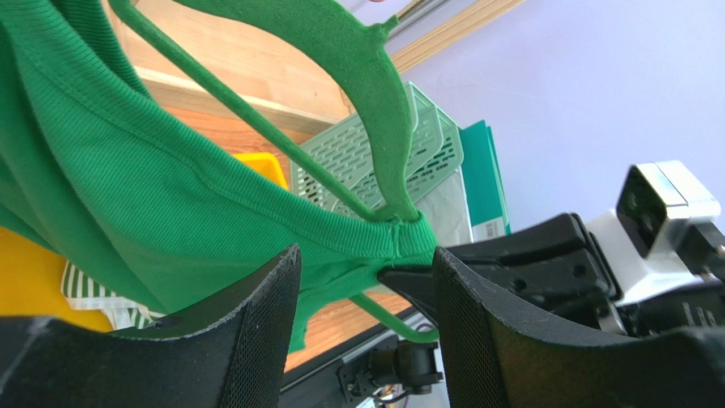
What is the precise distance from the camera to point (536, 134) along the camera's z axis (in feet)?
2.645

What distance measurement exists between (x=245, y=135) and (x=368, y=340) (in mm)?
445

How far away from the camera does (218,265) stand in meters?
0.190

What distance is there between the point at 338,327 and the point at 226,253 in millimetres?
517

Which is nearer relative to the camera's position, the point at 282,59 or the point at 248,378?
the point at 248,378

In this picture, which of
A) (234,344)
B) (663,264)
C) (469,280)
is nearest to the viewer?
(234,344)

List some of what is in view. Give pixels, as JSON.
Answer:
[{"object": "hanger", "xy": [375, 77]}]

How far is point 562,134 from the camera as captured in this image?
77.8 centimetres

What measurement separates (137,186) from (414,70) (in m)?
0.908

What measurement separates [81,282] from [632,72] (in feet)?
3.070

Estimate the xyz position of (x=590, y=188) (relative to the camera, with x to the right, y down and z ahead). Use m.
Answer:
(0.460, -0.038, 0.752)

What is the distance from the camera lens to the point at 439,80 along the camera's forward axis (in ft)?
3.061

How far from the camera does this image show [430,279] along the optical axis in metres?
0.213

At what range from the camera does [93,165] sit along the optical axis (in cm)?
15.4

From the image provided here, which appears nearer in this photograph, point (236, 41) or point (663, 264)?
point (663, 264)

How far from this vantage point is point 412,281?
217 millimetres

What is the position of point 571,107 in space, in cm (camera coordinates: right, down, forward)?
(43.0, -21.1, 76.8)

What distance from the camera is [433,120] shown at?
613 mm
